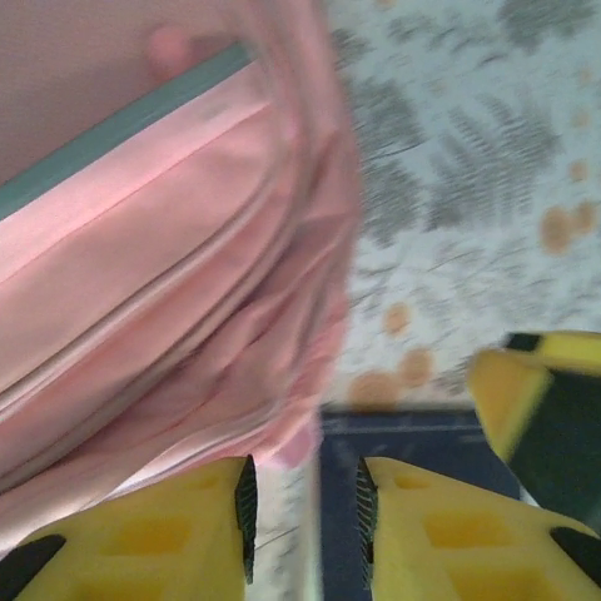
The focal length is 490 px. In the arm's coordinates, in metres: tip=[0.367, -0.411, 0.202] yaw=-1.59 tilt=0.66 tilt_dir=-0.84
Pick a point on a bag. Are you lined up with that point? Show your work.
Bag: pixel (120, 309)
Where the gripper would land, going straight down: (164, 384)
Gap right in the image ≈ -0.018 m
Gap up in the image ≈ 0.031 m
Image right, in the arm's axes = (cos(yaw), sin(yaw)) = (cos(-1.59), sin(-1.59)) = (-0.019, -1.000)
Image up, in the arm's axes = (-sin(yaw), cos(yaw)) = (1.000, -0.019)
Move = gap right × image right + gap up × image up = -0.018 × (-0.019, -1.000) + 0.031 × (1.000, -0.019) = (0.031, 0.017) m
New position = tip + move = (0.367, -0.411) + (0.031, 0.017) = (0.398, -0.394) m
Length of the move = √(0.031² + 0.017²) = 0.035 m
Lined up (within 0.02 m)? 0.035 ≥ 0.02, so no
